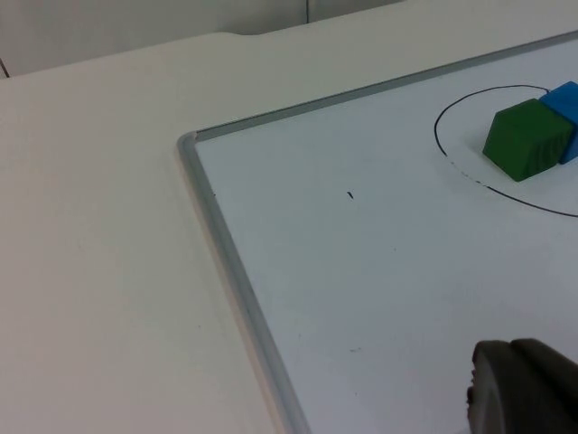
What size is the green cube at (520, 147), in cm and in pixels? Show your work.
Actual span ≈ 7.0 cm
Endpoints: (505, 171), (547, 107)
Apparent span = √((547 − 505)² + (171 − 107)²) = 77 px
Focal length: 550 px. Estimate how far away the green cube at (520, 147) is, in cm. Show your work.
Distance = focal length × actual span ÷ apparent span = 550 × 7.0 ÷ 77 = 50.0 cm
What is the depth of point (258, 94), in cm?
64.3
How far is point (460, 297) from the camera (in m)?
0.449
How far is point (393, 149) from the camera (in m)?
0.570
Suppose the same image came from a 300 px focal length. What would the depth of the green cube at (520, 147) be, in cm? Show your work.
Distance = focal length × actual span ÷ apparent span = 300 × 7.0 ÷ 77 = 27.3 cm
